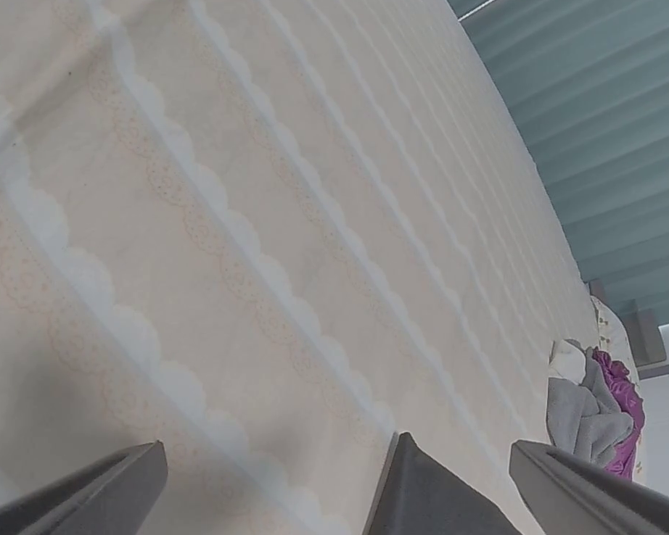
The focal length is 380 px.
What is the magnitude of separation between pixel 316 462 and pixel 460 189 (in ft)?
1.250

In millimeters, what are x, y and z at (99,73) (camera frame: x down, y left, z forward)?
(-93, 113, 151)

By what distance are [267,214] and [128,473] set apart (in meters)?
0.154

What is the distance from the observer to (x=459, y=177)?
1.552 ft

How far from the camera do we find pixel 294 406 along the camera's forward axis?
18.3 cm

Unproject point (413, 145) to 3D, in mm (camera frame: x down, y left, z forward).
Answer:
(-131, -85, 389)

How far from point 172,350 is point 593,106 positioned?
164.8cm

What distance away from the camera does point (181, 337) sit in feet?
0.496

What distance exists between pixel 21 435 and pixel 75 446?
19 millimetres

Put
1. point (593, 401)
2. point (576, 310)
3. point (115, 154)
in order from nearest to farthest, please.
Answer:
point (115, 154), point (593, 401), point (576, 310)

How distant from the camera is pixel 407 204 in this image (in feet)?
1.100

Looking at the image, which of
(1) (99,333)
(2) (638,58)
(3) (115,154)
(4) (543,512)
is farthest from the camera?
(2) (638,58)

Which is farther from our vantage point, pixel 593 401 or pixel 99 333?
pixel 593 401

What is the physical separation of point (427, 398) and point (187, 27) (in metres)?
0.303

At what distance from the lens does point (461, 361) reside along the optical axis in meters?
0.328

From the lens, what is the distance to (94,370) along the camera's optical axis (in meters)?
0.121

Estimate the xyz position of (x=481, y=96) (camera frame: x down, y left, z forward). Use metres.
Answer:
(-0.405, -0.346, 0.812)

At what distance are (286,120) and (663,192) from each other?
171.7 cm

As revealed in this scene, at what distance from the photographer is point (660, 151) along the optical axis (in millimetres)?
1159

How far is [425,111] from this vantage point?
45.7 cm

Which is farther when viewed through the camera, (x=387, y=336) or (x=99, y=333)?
(x=387, y=336)

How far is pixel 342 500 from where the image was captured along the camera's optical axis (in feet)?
0.608
